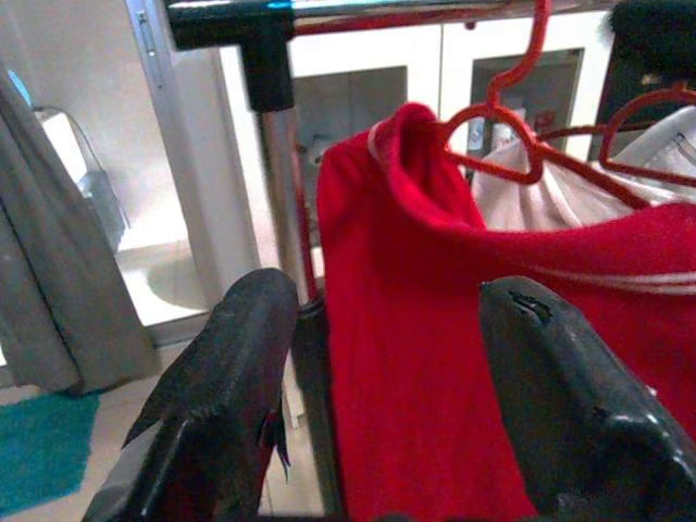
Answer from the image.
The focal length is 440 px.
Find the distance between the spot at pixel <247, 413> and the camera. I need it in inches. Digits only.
3
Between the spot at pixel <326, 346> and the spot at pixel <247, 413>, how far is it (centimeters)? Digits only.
26
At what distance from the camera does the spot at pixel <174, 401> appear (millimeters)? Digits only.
62
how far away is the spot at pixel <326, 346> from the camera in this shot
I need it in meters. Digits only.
0.33
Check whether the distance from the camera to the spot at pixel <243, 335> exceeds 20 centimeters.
no
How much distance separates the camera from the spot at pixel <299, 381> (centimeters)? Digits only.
35
